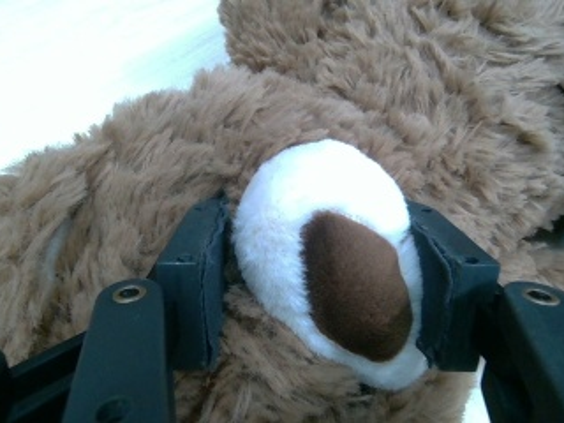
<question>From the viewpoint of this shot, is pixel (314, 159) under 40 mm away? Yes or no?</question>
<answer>No</answer>
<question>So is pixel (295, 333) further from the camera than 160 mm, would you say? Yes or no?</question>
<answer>No</answer>
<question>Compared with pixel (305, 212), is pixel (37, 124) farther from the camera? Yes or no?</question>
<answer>Yes</answer>
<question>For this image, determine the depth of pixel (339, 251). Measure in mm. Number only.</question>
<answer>86</answer>
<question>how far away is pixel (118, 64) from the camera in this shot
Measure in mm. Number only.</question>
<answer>217</answer>
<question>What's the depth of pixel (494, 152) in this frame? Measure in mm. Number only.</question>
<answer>135</answer>
